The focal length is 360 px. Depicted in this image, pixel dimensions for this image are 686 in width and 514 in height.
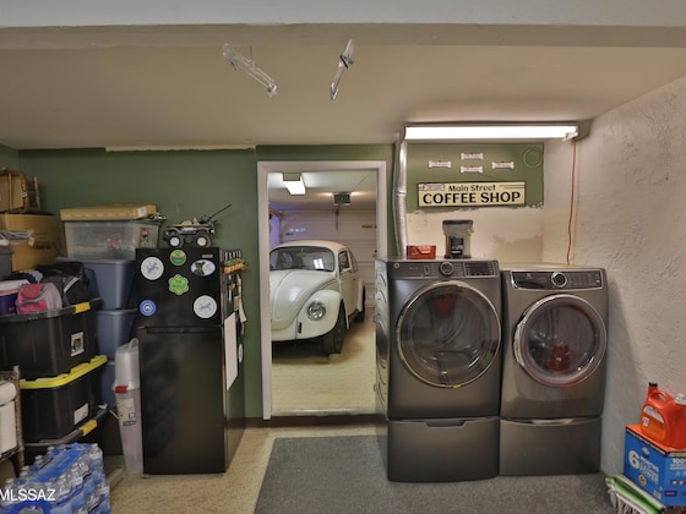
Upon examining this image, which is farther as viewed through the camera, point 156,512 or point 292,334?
point 292,334

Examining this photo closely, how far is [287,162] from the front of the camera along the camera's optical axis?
9.44 ft

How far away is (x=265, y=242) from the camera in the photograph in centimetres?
290

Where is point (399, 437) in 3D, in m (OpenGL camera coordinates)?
(0.35, -1.10, -2.20)

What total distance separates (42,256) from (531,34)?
3.22 meters

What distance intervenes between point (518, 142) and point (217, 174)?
2.39 m

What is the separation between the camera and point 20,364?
1.97 m

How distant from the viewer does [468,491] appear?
2.15m

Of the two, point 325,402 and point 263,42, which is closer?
point 263,42

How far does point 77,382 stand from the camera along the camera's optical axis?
214 centimetres

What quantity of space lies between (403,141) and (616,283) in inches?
64.4

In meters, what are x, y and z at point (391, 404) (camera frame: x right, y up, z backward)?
(0.29, -0.89, -2.18)

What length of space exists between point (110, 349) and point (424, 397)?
6.87 feet

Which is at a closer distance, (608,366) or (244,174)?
(608,366)

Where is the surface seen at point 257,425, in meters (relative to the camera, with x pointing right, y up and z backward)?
(-0.70, -1.38, -2.95)

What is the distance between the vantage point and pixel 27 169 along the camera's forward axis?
112 inches

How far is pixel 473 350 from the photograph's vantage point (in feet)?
7.29

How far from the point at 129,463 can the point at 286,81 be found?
2.52 m

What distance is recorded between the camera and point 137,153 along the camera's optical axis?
2.86 meters

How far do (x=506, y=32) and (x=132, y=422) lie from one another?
9.15 ft

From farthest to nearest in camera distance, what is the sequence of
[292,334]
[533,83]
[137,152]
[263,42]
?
[292,334] → [137,152] → [533,83] → [263,42]

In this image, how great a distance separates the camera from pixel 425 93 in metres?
1.90

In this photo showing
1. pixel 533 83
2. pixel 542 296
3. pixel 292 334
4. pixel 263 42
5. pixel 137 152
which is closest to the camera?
pixel 263 42
